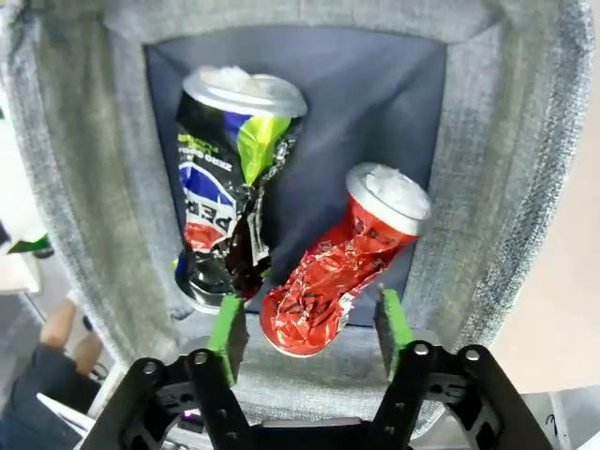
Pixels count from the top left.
In this photo, of the surface at (157, 352) and the red can located at (342, 263), the one closer to the camera is the red can located at (342, 263).
The photo places the basket wall located at (84, 187) at a depth of 16.1 cm.
Relative to the camera, the surface at (229, 402) sits at a depth of 8.5 cm.
As far as I can tell, the surface at (415, 128) is 16.4 cm from the camera.
Ranking the surface at (34, 164) and the surface at (294, 312) by depth, the farther comes out as the surface at (294, 312).
From the camera's viewpoint, the closer of the surface at (349, 205) and the Pepsi can located at (226, 193) is the Pepsi can located at (226, 193).
The distance between the lens and the surface at (119, 23) is 14.4 cm.
